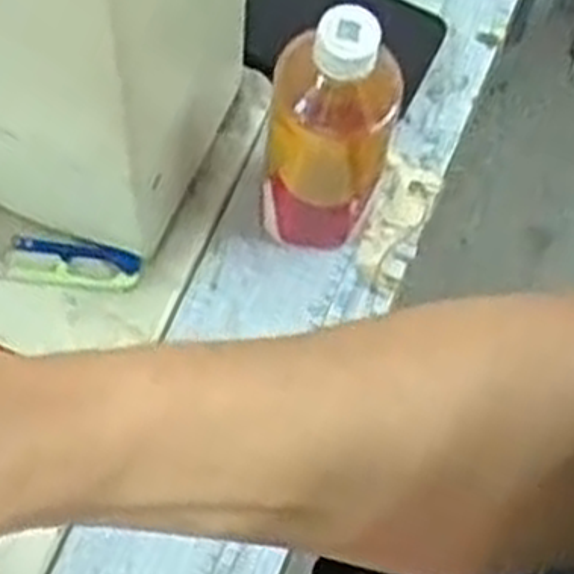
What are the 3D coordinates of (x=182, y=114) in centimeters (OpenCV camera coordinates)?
(-5.9, -9.7, 65.6)

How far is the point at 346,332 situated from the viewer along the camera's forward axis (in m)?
0.348

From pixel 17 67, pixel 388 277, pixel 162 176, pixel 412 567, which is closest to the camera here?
pixel 412 567

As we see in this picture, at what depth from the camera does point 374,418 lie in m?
0.321

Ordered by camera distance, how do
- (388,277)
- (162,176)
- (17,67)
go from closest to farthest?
(17,67) < (162,176) < (388,277)

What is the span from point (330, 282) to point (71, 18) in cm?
27.6

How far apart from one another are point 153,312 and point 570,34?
1.042m

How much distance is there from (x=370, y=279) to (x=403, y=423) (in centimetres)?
38.3

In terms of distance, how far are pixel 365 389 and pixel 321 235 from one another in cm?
39.1

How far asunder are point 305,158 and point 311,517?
0.311m

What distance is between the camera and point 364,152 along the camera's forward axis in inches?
23.90

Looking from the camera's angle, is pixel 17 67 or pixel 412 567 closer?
pixel 412 567

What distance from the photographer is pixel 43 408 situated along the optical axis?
274mm

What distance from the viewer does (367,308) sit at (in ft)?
2.313

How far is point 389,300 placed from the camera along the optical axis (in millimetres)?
707

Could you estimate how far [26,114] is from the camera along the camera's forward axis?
56.9 centimetres

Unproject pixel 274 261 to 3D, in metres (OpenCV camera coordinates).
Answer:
(-0.007, -0.015, 0.706)

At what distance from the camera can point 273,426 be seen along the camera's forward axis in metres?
0.307

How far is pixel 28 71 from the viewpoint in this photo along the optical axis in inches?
20.86

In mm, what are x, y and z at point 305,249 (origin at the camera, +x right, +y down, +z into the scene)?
(11, -23, 710)

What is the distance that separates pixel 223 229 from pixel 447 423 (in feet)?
1.299

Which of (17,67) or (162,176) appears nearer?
(17,67)
